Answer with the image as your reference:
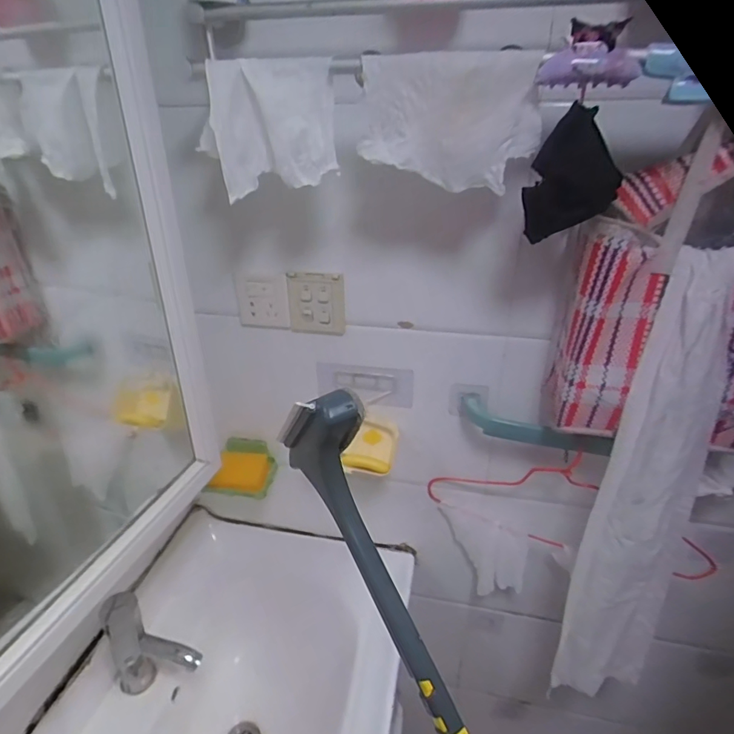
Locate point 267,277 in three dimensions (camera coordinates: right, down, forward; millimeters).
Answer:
(-152, -138, 720)

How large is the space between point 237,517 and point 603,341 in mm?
766

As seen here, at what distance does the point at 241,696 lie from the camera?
81.5 cm

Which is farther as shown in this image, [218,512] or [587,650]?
[218,512]

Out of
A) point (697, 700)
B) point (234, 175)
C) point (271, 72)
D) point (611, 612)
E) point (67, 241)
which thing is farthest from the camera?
point (697, 700)

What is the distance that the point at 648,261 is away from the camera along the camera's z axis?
1.650ft

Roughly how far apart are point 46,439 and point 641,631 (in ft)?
3.981

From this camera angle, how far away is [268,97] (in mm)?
487

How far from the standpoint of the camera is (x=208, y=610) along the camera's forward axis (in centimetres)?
86.3

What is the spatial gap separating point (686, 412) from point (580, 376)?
123mm

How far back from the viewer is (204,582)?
0.881 m

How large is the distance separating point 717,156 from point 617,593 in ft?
1.883

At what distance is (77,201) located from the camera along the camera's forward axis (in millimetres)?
781

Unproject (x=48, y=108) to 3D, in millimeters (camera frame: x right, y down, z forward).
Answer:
(-388, -315, 571)

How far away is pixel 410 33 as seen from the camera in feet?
1.744

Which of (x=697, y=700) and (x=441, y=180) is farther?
(x=697, y=700)

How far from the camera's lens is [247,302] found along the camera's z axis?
0.750 m

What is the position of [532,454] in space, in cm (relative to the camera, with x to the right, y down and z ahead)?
(25.9, 13.7, 73.7)

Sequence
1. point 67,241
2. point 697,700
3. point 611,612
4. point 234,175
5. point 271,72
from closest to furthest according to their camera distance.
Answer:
1. point 271,72
2. point 234,175
3. point 611,612
4. point 67,241
5. point 697,700

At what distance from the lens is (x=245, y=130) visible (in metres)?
0.519

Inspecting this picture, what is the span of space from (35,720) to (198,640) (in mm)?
254

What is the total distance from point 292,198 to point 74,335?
593 mm

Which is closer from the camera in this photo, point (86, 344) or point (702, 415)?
point (702, 415)
